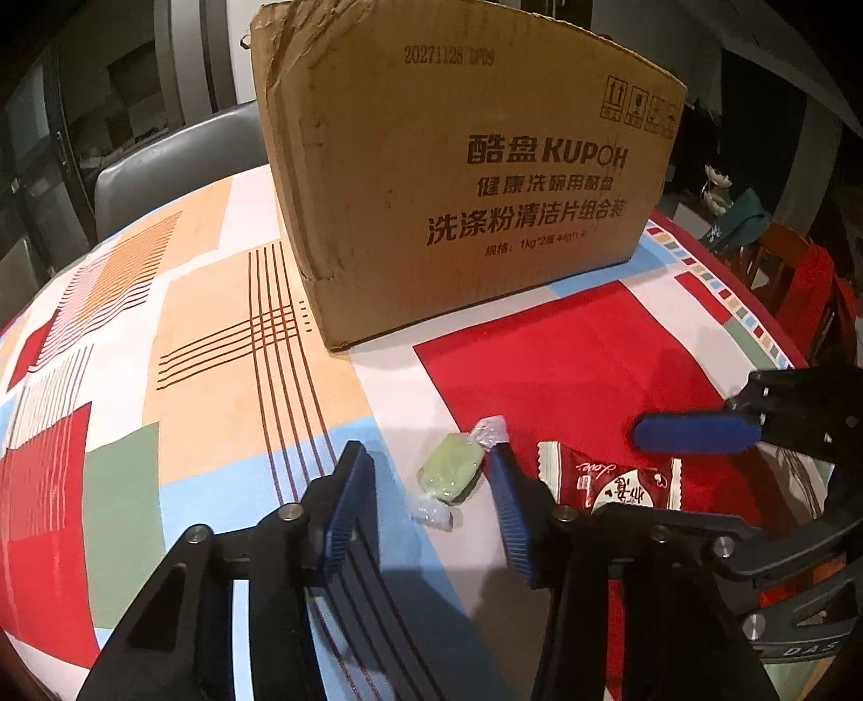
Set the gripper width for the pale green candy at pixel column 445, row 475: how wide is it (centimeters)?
About 1.8 cm.
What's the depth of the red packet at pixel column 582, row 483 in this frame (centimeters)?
Its depth is about 10.5 cm.
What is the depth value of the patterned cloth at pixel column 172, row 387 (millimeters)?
Roughly 145 mm from the viewpoint.
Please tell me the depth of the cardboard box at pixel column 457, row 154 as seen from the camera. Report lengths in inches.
About 4.1 in from the camera.
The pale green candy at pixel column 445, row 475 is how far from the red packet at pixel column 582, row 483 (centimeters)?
Best guess: 5.1 cm.
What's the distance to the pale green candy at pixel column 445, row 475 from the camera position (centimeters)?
11.6 cm.
